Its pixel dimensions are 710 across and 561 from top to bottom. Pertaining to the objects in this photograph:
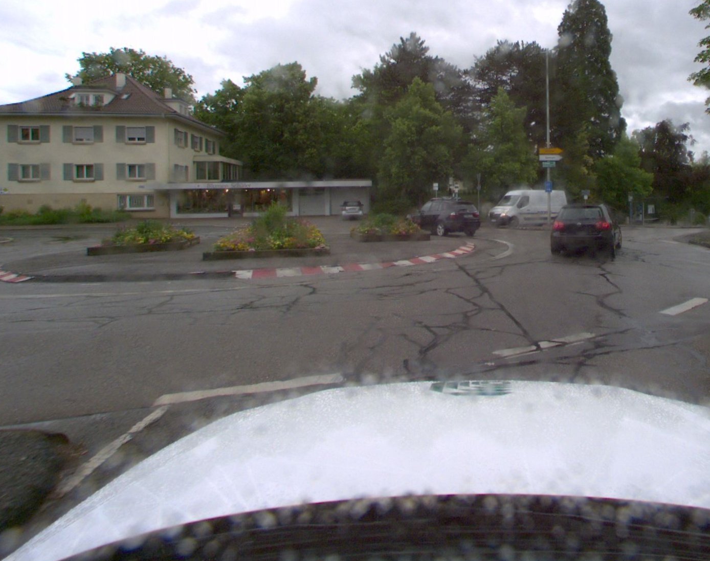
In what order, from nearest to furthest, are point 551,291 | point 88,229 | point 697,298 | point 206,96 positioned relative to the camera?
1. point 697,298
2. point 551,291
3. point 88,229
4. point 206,96

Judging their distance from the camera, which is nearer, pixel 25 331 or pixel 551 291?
pixel 25 331

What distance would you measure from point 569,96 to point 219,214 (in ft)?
109

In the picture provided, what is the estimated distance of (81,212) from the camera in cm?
4505

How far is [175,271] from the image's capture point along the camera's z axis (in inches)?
462

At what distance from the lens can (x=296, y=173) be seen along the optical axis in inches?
2319

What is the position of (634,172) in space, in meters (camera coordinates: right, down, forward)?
(27.39, -10.10, 43.49)

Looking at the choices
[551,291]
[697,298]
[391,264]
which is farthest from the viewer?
[391,264]

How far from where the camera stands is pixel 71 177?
47.1 meters

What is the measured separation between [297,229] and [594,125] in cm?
4796

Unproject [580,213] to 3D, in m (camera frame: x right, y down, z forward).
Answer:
(6.59, -1.83, 13.44)

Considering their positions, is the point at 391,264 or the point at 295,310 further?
the point at 391,264

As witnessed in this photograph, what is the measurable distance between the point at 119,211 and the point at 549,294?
44.9 m

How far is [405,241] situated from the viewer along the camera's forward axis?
17.3 meters

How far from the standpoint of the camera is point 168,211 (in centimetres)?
4710

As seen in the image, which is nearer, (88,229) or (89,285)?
(89,285)

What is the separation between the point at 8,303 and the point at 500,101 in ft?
118

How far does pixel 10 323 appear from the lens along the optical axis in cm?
795

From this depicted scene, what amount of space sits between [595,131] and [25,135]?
52866 mm

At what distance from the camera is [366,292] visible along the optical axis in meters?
8.76

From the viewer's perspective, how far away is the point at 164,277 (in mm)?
11496

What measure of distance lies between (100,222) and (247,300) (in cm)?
4051

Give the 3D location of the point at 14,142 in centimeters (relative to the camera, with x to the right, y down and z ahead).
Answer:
(-2739, -1171, 4690)
